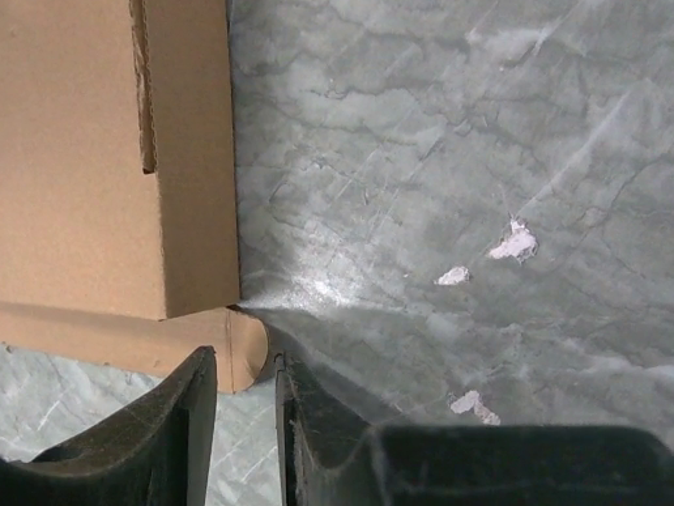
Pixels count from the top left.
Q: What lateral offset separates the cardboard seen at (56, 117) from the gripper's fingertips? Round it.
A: Left by 0.06 m
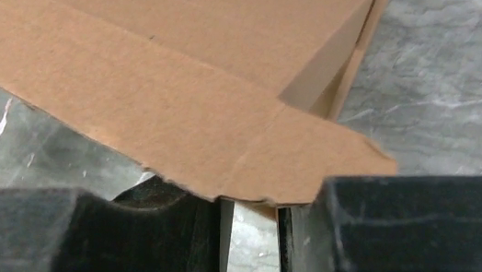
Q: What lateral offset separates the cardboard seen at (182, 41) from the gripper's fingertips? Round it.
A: Left by 0.02 m
